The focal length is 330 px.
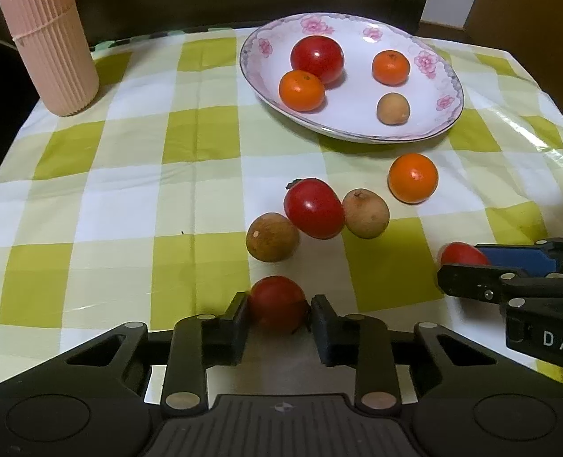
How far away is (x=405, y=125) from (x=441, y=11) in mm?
806

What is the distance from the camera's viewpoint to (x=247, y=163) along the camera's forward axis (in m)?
0.22

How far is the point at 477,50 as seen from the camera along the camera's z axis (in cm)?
32.0

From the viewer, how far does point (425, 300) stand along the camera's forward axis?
0.18 metres

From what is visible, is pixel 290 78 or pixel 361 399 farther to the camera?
pixel 290 78

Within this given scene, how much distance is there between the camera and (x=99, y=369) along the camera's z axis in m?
0.07

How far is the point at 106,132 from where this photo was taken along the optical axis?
0.23m

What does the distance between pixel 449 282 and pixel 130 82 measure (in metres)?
0.30

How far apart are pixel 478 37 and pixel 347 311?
0.96 m

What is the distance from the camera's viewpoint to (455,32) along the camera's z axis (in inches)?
30.16

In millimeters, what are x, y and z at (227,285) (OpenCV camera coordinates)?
(-29, 31, 179)

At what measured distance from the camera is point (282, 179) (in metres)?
0.22

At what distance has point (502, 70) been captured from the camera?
11.93 inches

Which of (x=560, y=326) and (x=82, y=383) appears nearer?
(x=82, y=383)

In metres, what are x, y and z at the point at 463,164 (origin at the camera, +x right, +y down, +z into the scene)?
(0.144, -0.050, 0.232)

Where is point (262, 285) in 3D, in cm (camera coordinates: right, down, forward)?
(-0.9, 2.6, 14.9)

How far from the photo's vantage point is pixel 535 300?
0.10 meters

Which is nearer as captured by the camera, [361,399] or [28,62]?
[361,399]

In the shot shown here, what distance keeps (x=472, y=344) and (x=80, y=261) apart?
0.20 m

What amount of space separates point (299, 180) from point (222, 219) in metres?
0.05

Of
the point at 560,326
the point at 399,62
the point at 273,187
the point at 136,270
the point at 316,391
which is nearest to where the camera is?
the point at 560,326

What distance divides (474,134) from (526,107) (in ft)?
0.37

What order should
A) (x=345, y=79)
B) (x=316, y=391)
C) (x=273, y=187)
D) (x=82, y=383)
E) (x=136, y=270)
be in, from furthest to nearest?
(x=345, y=79) → (x=273, y=187) → (x=136, y=270) → (x=316, y=391) → (x=82, y=383)
